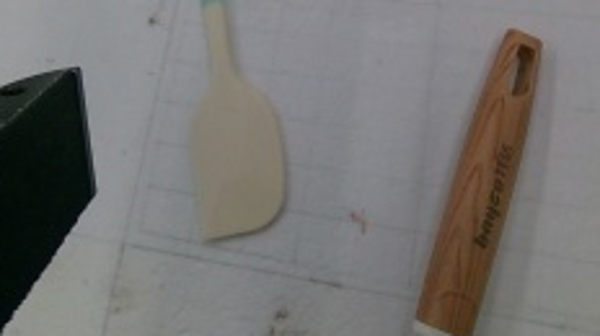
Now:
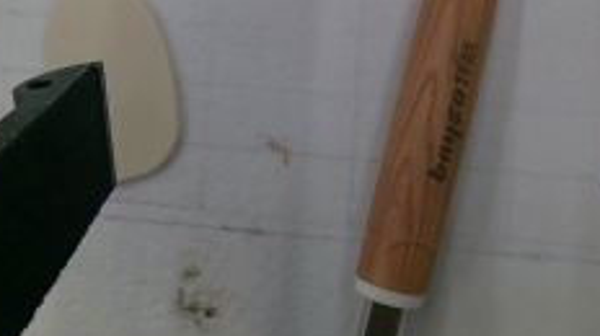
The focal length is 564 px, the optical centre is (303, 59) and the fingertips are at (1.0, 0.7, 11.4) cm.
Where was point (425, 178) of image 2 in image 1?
[471, 244]
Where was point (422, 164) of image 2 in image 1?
[469, 232]
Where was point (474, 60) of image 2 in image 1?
[511, 160]
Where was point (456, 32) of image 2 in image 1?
[497, 137]
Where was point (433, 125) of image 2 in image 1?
[478, 204]
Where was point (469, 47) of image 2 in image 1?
[507, 149]
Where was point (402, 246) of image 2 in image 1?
[451, 296]
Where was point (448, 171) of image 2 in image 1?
[489, 242]
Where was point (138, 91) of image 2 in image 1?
[255, 166]
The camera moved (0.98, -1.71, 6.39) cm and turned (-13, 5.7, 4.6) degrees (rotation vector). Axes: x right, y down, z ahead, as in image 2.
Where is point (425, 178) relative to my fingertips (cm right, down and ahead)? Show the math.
Match in image 1: (471, 244)
Lens distortion: small
With the camera's turn undone = (471, 244) rotated by (13, -5.7, -4.6) degrees = (414, 97)
Parallax in y = 97 - 178 = -81 px
Pixels from centre = 97 - 59 = 38 px
Depth = (focal length × move down - pixels from centre × move ahead) / parallax = (564 × (-1.71) - 38 × 6.39) / (-81) = (-964.44 - 242.82) / (-81) = -1207.26 / (-81) = 14.9 cm
Right of the camera = (x - centre x) × depth / focal length = (425 - 303) × 14.9 / 564 = 3.2 cm
Down from the camera = (y - centre y) × depth / focal length = (178 - 59) × 14.9 / 564 = 3.1 cm
From the fingertips = (right, down, depth) - fingertips = (3.2, 3.1, 14.9) - (1.0, 0.7, 11.4) = (2.2, 2.4, 3.5) cm
Between the fingers? no
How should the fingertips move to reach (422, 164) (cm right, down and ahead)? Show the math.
Match in image 1: (469, 232)
Lens distortion: small
With the camera's turn undone = (469, 232) rotated by (13, -5.7, -4.6) degrees = (412, 86)
Parallax in y = 86 - 164 = -78 px
Pixels from centre = 86 - 59 = 27 px
Depth = (focal length × move down - pixels from centre × move ahead) / parallax = (564 × (-1.71) - 27 × 6.39) / (-78) = (-964.44 - 172.53) / (-78) = -1136.97 / (-78) = 14.6 cm
Right of the camera = (x - centre x) × depth / focal length = (422 - 303) × 14.6 / 564 = 3.1 cm
Down from the camera = (y - centre y) × depth / focal length = (164 - 59) × 14.6 / 564 = 2.7 cm
From the fingertips = (right, down, depth) - fingertips = (3.1, 2.7, 14.6) - (1.0, 0.7, 11.4) = (2.1, 2.0, 3.2) cm
Between the fingers? no
